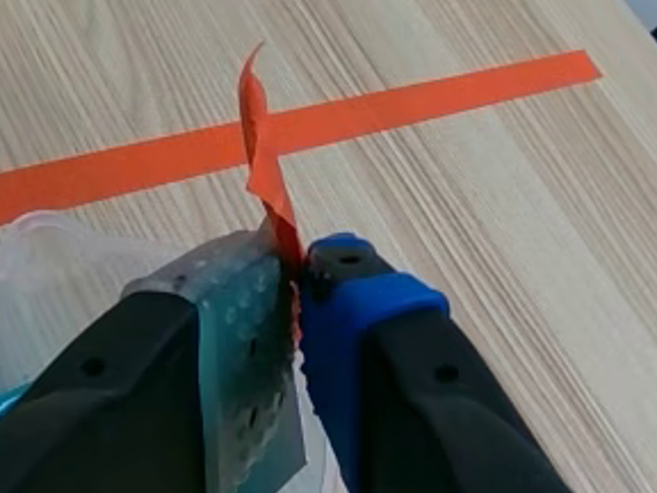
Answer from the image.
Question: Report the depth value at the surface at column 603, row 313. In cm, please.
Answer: 37.7

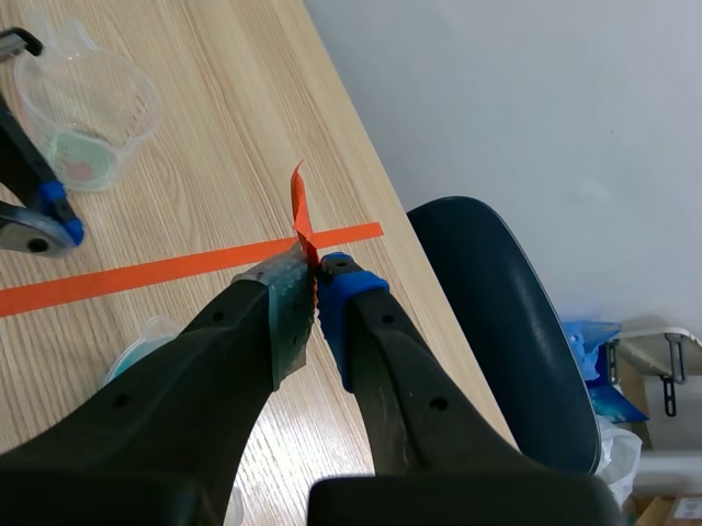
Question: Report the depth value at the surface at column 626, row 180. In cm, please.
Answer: 113.4

